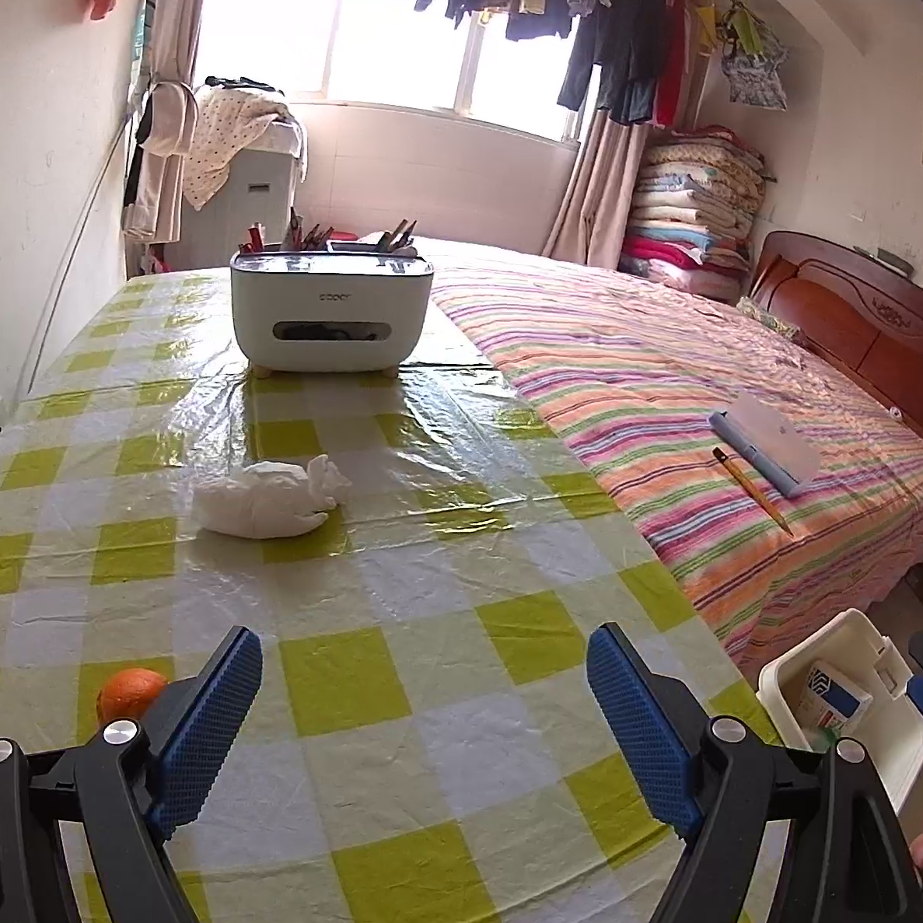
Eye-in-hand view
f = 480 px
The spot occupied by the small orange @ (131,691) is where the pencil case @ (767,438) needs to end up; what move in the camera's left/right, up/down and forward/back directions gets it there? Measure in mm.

547 millimeters to the left, 164 millimeters down, 314 millimeters back

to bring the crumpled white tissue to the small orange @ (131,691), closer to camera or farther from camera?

closer

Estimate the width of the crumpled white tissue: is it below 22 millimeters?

no

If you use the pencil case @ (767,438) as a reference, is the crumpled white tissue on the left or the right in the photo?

left

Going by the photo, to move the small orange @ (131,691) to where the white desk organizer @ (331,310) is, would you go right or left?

right

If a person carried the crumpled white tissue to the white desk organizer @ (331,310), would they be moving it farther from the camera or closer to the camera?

farther

